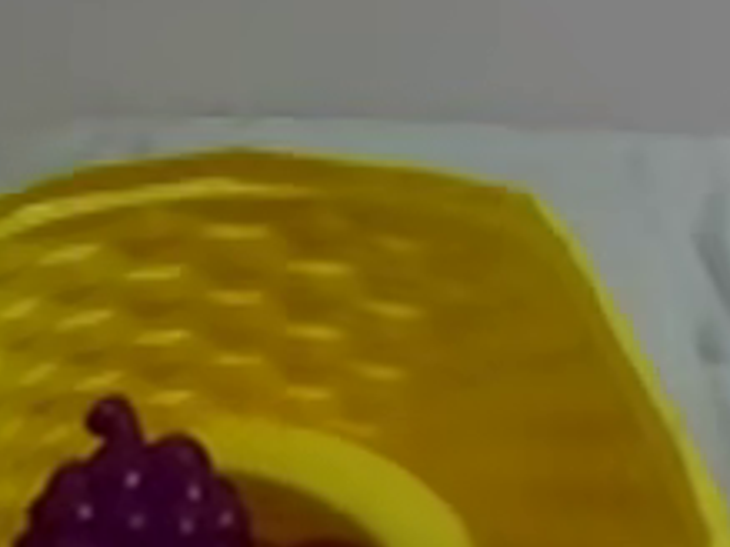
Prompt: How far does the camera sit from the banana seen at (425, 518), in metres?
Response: 0.384 m

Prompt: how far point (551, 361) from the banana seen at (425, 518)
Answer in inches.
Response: 2.5 in

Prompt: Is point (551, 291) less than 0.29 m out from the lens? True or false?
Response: False

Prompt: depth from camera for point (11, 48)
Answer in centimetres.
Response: 70.2 cm

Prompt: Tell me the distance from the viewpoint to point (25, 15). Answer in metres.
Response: 0.693 m

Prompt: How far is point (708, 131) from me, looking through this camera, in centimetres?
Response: 71.3 cm

